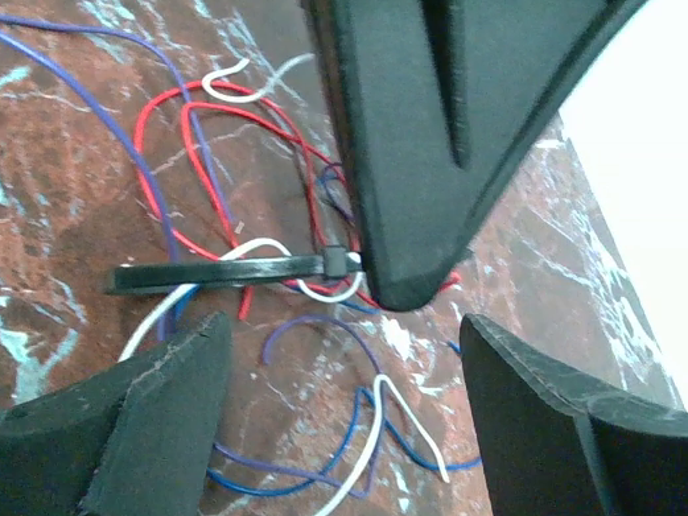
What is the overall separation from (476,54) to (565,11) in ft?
0.068

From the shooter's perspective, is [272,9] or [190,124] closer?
[190,124]

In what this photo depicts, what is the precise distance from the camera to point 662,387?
450 mm

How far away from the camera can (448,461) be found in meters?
0.229

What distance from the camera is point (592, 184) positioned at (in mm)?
530

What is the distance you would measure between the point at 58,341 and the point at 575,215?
16.96 inches

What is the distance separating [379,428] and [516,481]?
0.382 feet

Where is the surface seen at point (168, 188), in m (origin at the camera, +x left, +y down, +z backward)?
(0.062, -0.025, -0.183)

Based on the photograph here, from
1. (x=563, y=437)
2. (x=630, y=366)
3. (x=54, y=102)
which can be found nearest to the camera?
(x=563, y=437)

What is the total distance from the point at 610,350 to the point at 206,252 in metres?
0.344

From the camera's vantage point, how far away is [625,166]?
535 mm

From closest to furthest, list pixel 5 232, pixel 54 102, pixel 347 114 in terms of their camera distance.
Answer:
pixel 347 114 → pixel 5 232 → pixel 54 102

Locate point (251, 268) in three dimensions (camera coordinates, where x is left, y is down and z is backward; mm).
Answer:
(21, 2, -117)

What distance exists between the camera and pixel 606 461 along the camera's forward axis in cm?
6.3

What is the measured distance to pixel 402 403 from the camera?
0.728 ft

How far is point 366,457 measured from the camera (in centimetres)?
19.8

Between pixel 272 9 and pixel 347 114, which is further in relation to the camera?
pixel 272 9

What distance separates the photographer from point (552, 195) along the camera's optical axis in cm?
43.9

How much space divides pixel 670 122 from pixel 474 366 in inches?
19.80

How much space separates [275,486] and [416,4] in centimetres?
14.6

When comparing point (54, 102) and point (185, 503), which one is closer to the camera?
point (185, 503)

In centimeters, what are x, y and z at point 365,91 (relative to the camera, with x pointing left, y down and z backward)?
(-0.4, -3.3, -10.2)

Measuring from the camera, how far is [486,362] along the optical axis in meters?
0.116
